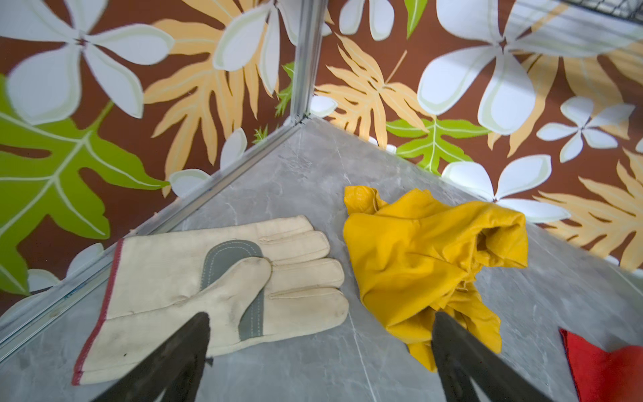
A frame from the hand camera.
The distance from the fingertips to the beige work glove at column 215, row 289 is 7.2 inches.
